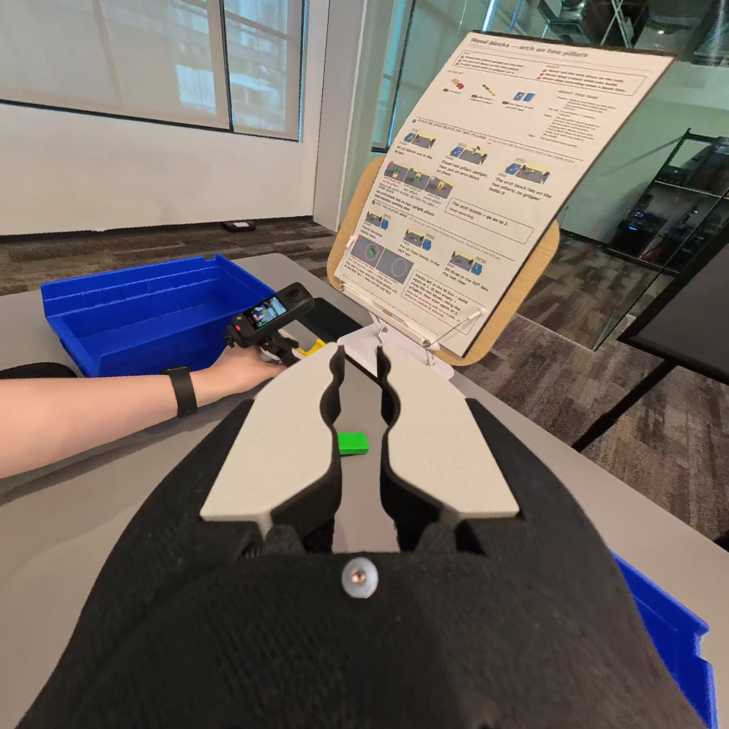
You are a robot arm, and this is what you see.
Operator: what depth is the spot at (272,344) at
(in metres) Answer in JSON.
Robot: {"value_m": 0.434}
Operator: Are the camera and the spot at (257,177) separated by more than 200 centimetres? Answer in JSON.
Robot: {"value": true}
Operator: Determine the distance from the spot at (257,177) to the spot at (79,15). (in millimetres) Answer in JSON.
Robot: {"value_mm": 1351}
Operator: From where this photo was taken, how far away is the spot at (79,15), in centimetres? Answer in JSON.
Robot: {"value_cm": 179.7}
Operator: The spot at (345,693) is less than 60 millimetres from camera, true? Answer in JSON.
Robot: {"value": true}
